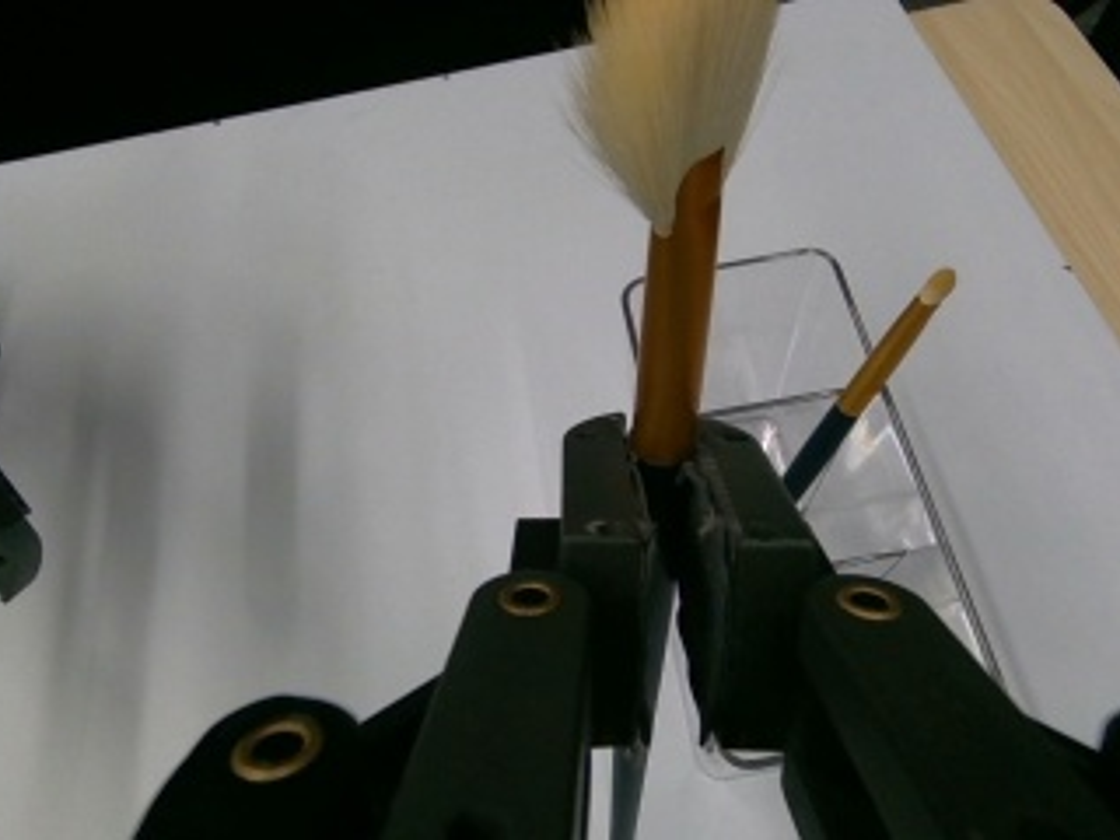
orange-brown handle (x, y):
<677, 330>
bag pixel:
not in frame
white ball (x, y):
no white ball visible
